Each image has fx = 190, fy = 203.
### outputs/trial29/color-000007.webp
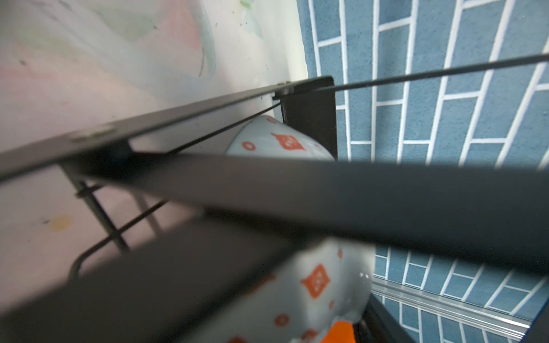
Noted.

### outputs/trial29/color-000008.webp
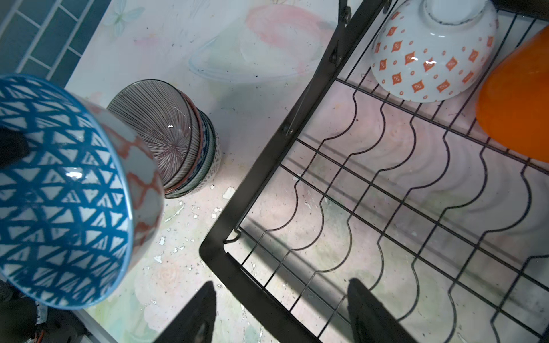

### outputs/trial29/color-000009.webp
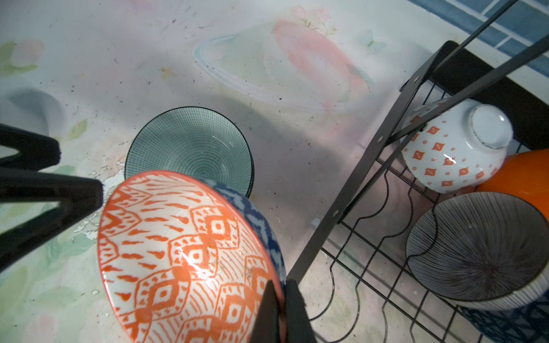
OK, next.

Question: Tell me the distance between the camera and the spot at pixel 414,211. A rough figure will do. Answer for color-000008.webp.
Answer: 22 centimetres

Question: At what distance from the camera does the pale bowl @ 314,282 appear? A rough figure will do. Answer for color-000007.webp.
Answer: 6 centimetres

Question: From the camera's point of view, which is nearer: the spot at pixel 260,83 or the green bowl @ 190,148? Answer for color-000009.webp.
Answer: The green bowl @ 190,148

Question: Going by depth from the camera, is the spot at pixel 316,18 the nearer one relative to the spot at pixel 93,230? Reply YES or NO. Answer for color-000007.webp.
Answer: NO

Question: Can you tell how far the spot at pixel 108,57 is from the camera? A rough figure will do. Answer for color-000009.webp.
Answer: 28 centimetres

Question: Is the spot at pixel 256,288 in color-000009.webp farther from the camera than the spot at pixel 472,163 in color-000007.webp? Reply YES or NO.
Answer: NO

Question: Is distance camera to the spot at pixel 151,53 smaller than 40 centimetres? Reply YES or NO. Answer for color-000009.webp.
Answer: YES

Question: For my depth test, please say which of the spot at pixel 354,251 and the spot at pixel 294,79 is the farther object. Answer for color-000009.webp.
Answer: The spot at pixel 294,79

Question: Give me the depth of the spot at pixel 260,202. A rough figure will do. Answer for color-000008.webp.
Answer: 27 centimetres

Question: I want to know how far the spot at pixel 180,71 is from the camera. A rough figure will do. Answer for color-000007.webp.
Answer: 12 centimetres

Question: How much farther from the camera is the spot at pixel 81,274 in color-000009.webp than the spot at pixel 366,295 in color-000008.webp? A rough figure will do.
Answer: 14 centimetres

